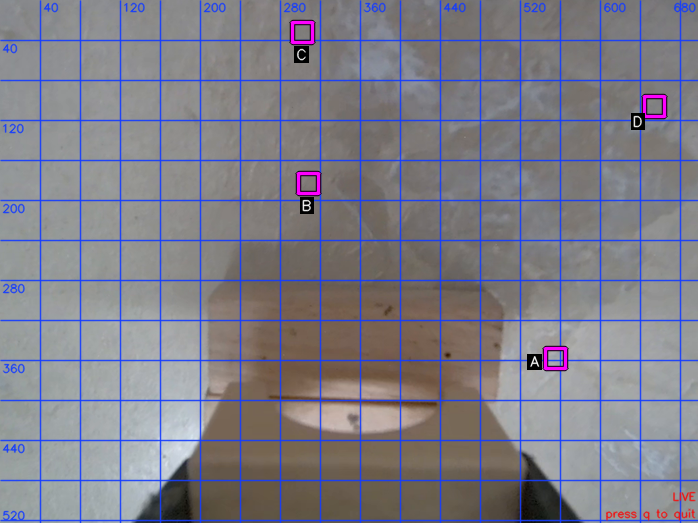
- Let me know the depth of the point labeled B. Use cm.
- 12.3 cm
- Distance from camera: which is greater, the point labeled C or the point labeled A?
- the point labeled A
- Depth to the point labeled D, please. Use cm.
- 11.8 cm
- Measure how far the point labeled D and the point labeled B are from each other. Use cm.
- 9.4 cm
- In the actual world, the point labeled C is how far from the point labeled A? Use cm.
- 11.1 cm
